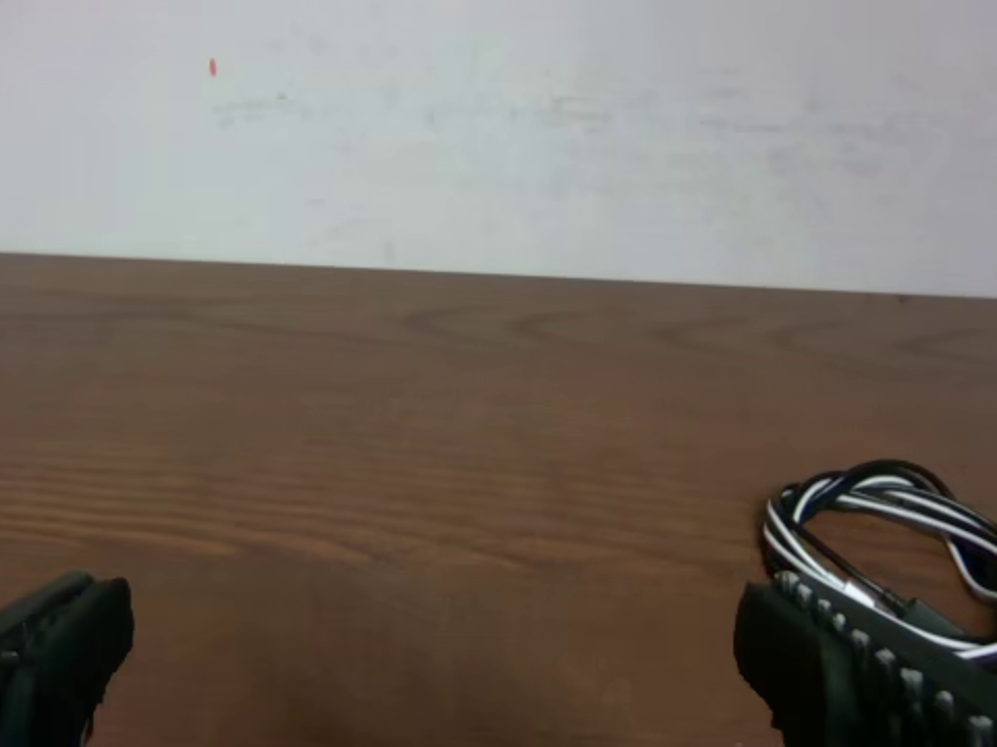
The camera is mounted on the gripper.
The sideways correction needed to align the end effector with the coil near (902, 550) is 23 cm right.
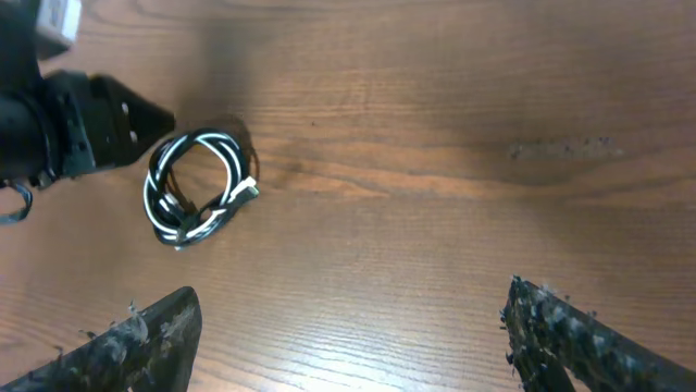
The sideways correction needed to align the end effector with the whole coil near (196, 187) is 16 cm left.
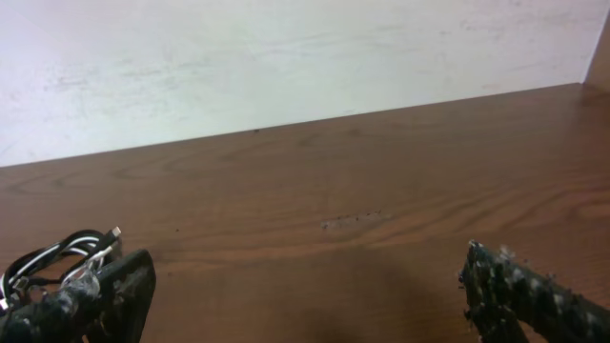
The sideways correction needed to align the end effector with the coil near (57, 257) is 29 cm left.
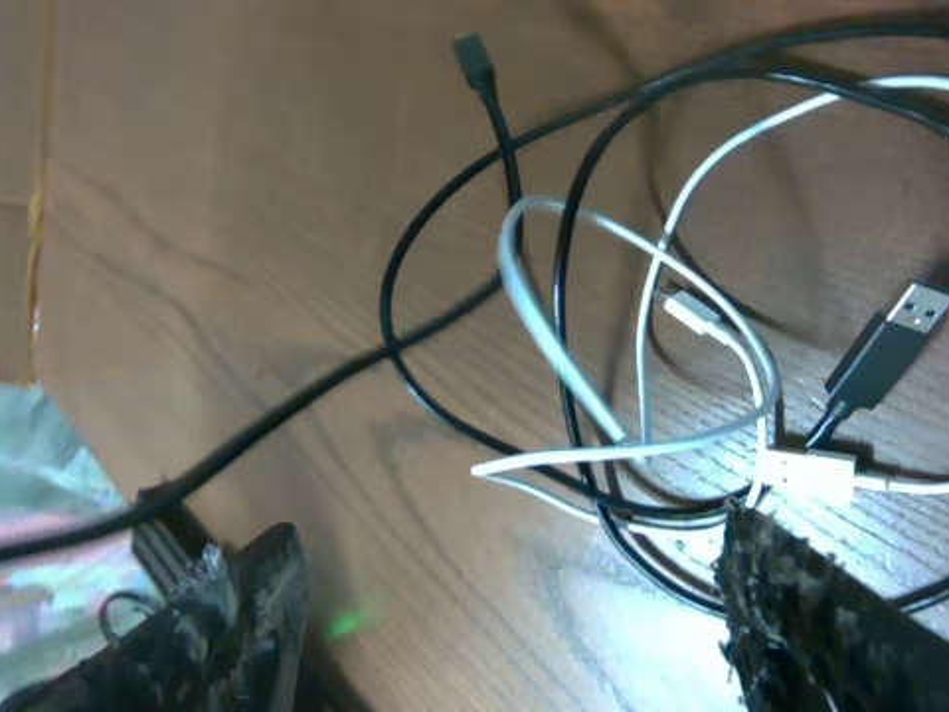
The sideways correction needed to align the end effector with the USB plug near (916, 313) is 12 cm right.
